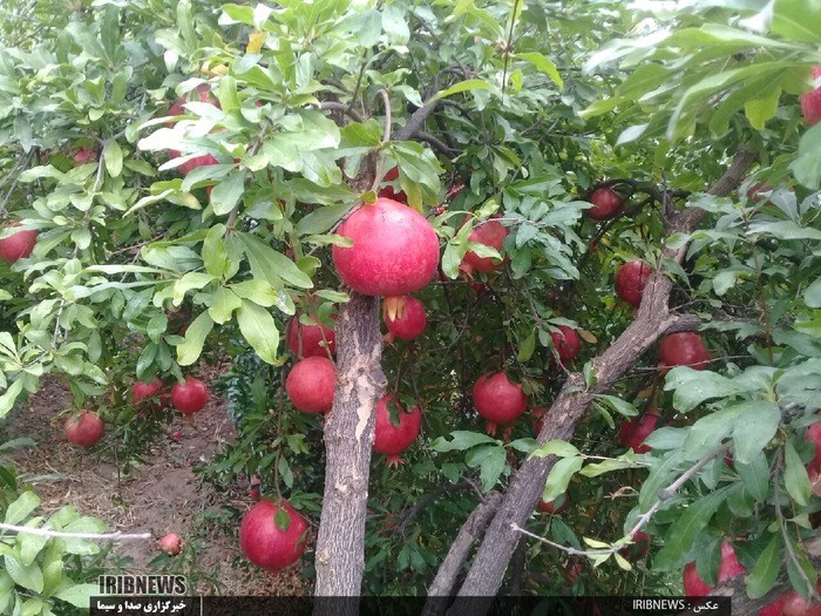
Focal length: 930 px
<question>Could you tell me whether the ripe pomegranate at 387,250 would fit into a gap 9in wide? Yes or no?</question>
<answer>Yes</answer>
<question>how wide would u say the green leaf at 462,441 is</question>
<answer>~0.022m</answer>
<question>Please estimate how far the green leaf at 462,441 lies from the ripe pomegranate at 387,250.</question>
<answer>~0.291m</answer>
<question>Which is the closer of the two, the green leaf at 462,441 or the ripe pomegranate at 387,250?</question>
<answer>The ripe pomegranate</answer>
